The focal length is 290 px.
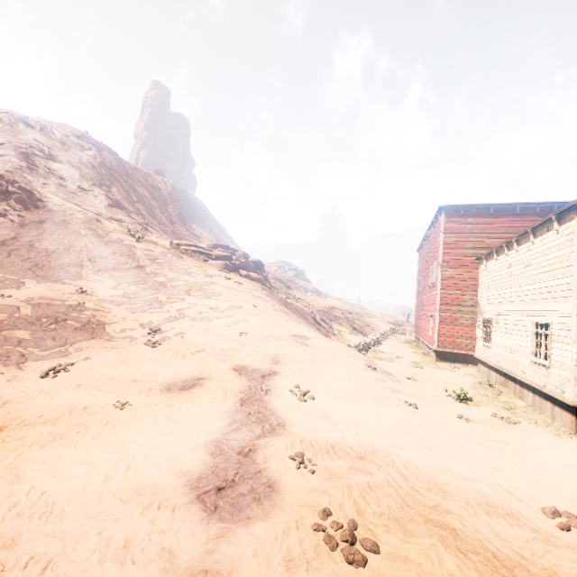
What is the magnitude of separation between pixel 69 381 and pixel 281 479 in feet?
21.9

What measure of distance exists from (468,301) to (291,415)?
17908 millimetres

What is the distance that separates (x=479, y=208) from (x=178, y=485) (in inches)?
914

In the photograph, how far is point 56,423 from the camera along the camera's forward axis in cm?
610

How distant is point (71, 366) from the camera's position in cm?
876

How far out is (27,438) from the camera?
5543 mm

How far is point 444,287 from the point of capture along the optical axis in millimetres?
20375

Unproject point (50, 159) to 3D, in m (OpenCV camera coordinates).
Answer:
(-23.25, -12.66, 28.23)

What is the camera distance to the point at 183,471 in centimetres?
493

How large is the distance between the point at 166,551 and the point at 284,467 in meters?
2.22

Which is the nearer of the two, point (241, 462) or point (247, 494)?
point (247, 494)

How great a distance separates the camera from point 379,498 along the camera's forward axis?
15.4 feet

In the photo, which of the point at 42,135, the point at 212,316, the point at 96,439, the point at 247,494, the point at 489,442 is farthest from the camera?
the point at 42,135

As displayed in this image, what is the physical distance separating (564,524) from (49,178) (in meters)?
36.7

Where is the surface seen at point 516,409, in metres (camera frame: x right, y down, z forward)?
(8.50, 4.53, 10.77)

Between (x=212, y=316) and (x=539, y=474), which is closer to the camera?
(x=539, y=474)

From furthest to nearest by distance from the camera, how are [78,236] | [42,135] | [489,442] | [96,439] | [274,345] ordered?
[42,135] > [78,236] > [274,345] > [489,442] > [96,439]

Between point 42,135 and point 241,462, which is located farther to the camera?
point 42,135

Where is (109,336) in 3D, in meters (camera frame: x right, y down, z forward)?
(-6.60, 1.78, 10.64)

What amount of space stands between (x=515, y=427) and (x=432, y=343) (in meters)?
12.9

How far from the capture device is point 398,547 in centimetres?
381

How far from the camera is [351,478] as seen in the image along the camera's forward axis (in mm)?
5082

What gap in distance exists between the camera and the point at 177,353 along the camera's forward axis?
9789 millimetres
